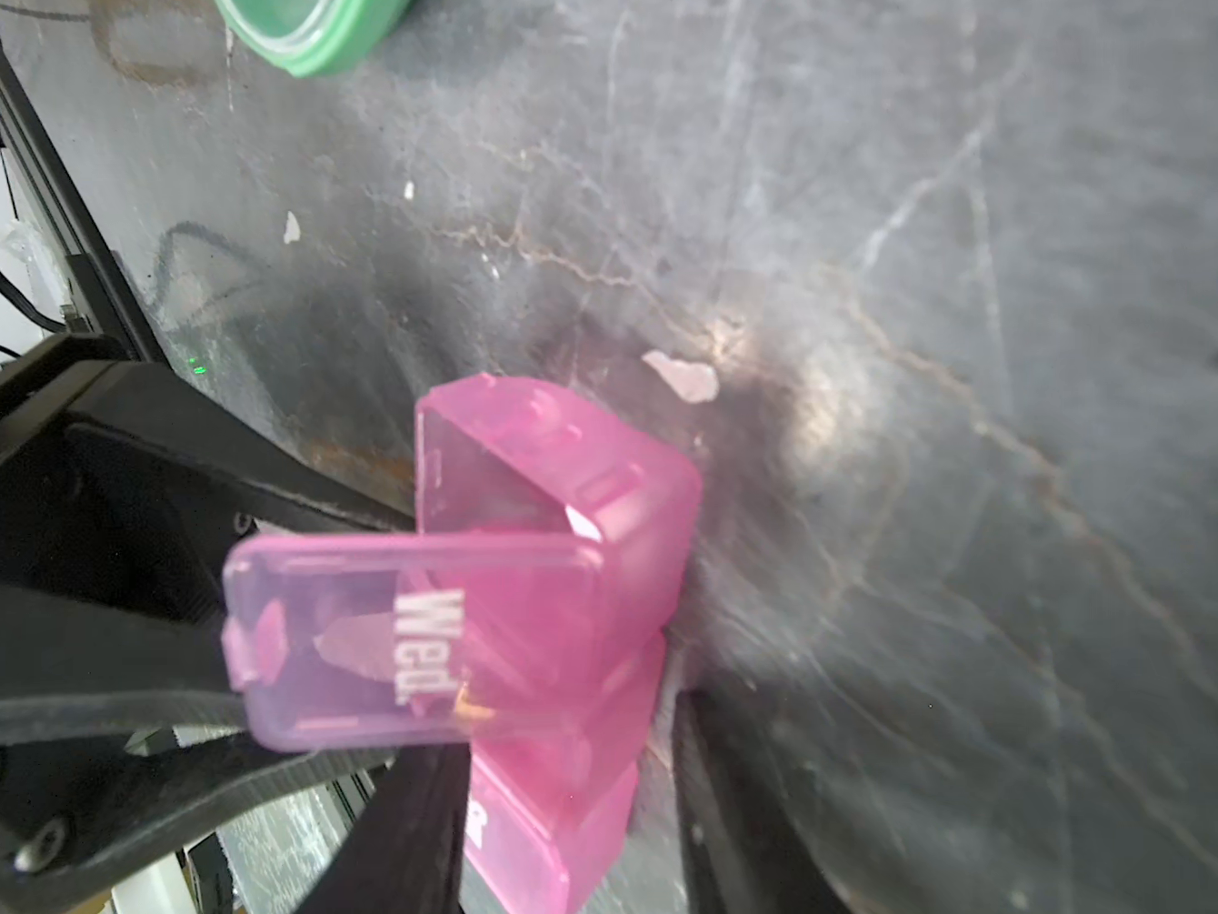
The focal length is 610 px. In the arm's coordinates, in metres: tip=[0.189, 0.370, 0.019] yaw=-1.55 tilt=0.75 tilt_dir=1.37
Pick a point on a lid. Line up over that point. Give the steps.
Lid: at (365, 644)
Where the gripper would land: (574, 722)
Offset right in the picture ≈ -0.010 m
Offset up in the picture ≈ 0.025 m
Picture right, in the arm's axes = (cos(yaw), sin(yaw)) = (cos(-1.55), sin(-1.55)) = (0.021, -1.000)
Picture up, in the arm's axes = (-sin(yaw), cos(yaw)) = (1.000, 0.021)
Move = offset right × picture right + offset up × picture up = -0.010 × (0.021, -1.000) + 0.025 × (1.000, 0.021) = (0.025, 0.011) m
New position = tip + move = (0.189, 0.370) + (0.025, 0.011) = (0.214, 0.381) m
Distance to move = √(0.025² + 0.011²) = 0.027 m
Lined up already (within 0.02 m)? 0.027 ≥ 0.02, so no
